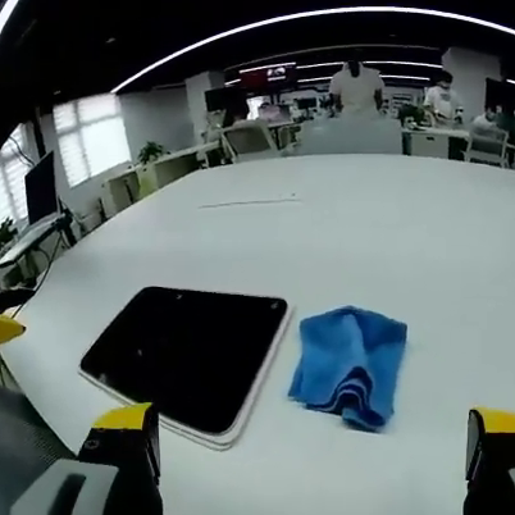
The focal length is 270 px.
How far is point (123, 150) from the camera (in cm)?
350.3
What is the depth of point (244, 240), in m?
0.436
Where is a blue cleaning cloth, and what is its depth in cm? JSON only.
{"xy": [345, 377], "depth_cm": 17.1}
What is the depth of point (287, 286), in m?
0.314
